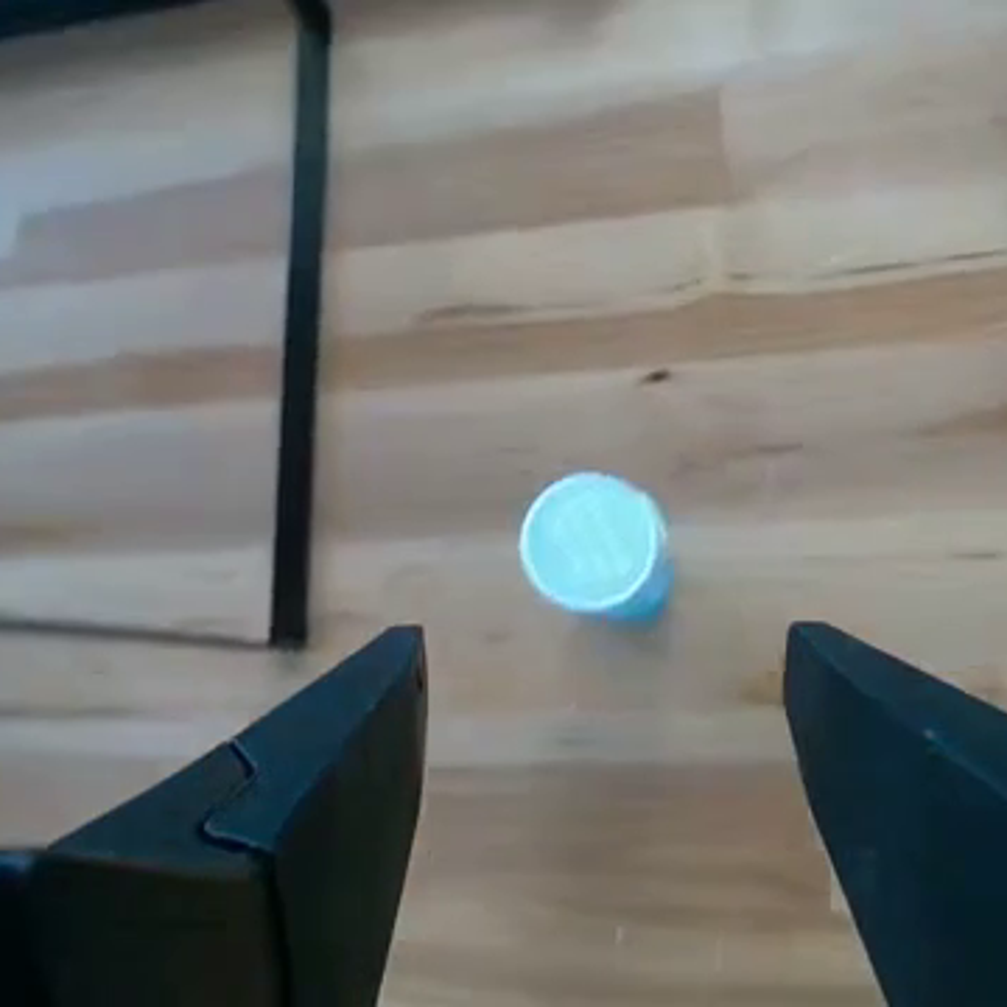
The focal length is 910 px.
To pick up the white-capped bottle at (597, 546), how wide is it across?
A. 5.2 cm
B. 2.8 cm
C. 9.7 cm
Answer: B.
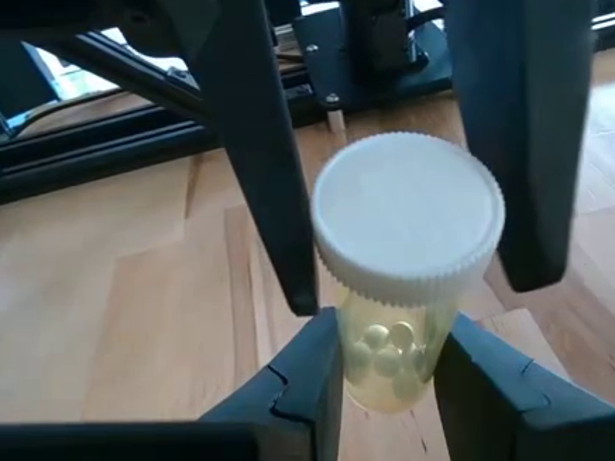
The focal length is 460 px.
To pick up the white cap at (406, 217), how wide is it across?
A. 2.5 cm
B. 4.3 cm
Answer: A.
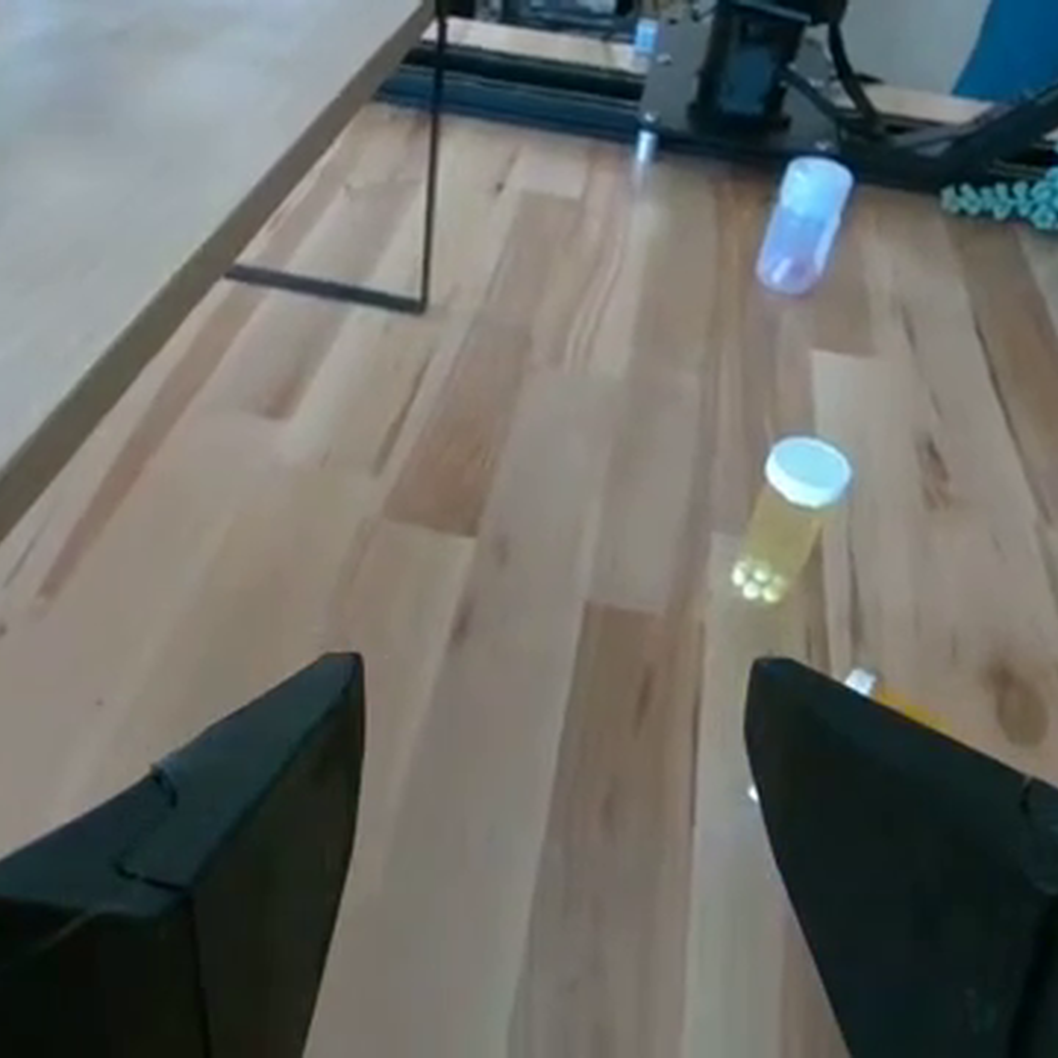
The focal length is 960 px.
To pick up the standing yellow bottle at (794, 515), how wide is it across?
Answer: 2.3 cm
